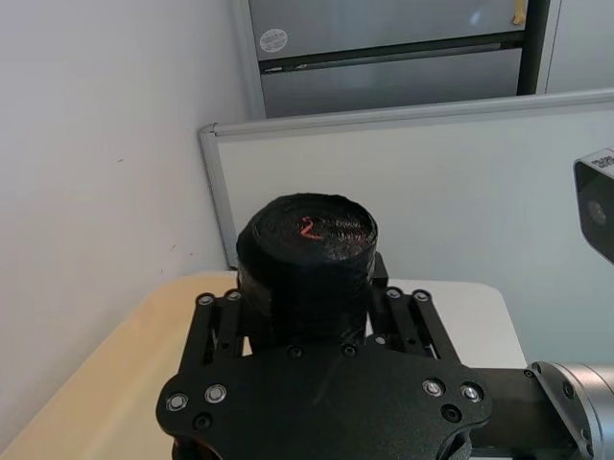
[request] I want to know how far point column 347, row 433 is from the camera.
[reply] I'd estimate 0.094 metres.
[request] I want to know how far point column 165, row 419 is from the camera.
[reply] I'd estimate 0.098 metres.
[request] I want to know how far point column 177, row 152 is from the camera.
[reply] I'd estimate 0.629 metres.
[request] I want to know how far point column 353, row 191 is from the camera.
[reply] I'd estimate 0.713 metres.
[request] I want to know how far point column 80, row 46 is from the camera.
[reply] I'd estimate 0.419 metres.
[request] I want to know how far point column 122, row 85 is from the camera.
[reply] I'd estimate 0.492 metres.
